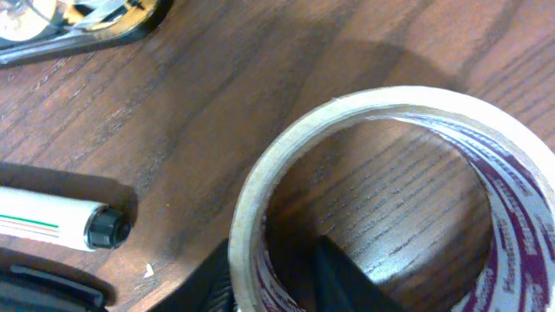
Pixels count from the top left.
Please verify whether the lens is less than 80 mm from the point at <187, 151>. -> no
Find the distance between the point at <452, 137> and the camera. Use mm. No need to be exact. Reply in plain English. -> From the viewpoint of this photo, the point at <452, 137> is 88 mm away.
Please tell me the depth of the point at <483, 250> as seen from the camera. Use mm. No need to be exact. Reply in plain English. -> Seen from the camera, the point at <483, 250> lies at a depth of 94 mm.
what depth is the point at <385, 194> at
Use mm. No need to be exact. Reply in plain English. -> As far as I can tell, the point at <385, 194> is 96 mm from the camera.
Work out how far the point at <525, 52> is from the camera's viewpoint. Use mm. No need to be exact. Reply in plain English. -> The camera's distance to the point at <525, 52> comes out to 89 mm.
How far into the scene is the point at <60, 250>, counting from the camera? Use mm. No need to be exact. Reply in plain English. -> In camera coordinates, the point at <60, 250> has a depth of 106 mm.
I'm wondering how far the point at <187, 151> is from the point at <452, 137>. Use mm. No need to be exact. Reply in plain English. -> In the real scene, the point at <452, 137> and the point at <187, 151> are separated by 87 mm, point to point.
